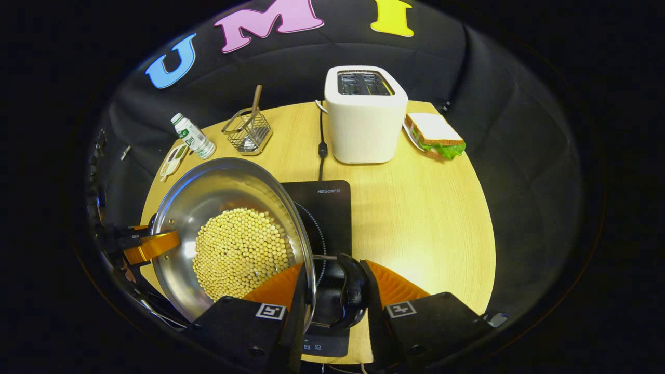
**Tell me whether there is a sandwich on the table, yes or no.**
Yes, there is.

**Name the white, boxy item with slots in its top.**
A toaster

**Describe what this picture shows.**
A fisheye view shows a robot gripper at a light-wood table holding a metal pan of small round yellowish beans, with a white appliance, a sandwich, a wire basket and a bottle nearby and colorful letters on a dark backdrop.

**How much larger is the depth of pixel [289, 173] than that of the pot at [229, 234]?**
Behind the pot at [229, 234], at a greater camera distance, sits pixel [289, 173], by 6.2 inches.

